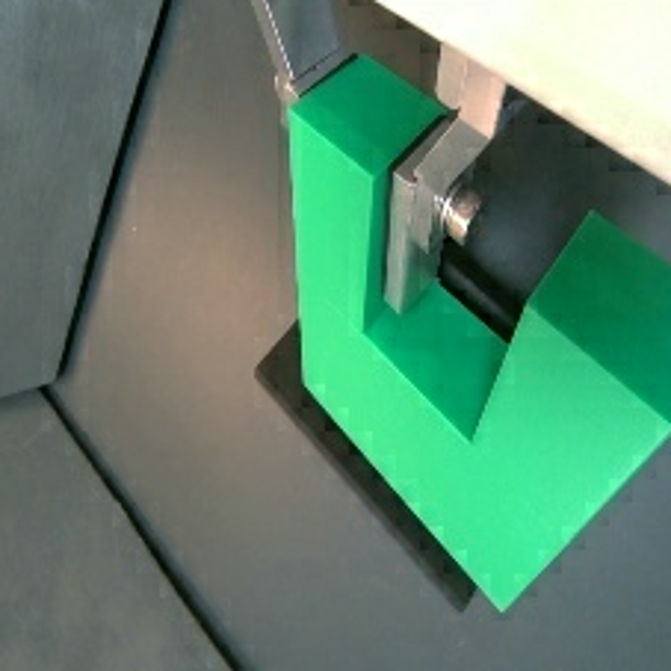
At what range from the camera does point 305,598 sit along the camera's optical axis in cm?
26.3

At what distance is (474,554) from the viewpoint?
0.488 feet

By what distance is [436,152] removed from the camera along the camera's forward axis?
108mm

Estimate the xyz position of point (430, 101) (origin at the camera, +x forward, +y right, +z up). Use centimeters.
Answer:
(12.0, 2.5, 4.6)

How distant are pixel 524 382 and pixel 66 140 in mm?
282

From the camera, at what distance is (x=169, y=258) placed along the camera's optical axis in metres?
0.282

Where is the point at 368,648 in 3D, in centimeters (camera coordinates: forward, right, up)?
(24.9, 1.8, -12.8)

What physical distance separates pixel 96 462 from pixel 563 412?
329 mm

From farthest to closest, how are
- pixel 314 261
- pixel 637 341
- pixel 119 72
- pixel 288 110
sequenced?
pixel 119 72, pixel 314 261, pixel 288 110, pixel 637 341

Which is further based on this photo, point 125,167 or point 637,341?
point 125,167

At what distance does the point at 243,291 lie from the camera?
26.1 centimetres

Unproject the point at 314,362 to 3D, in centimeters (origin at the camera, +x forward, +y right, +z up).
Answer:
(17.1, -0.8, -0.7)

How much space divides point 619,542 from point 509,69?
0.596ft

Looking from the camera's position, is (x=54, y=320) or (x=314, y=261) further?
(x=54, y=320)

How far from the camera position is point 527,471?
111 millimetres

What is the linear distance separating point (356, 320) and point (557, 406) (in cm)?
6.0

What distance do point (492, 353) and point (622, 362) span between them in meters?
0.053

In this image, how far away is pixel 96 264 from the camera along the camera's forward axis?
31.1 centimetres

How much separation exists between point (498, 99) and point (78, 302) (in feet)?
1.030

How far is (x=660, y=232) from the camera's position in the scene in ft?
0.575

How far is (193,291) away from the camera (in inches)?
10.90

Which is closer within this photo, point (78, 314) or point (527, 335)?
point (527, 335)

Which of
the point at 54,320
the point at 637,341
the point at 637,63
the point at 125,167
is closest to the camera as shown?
the point at 637,63
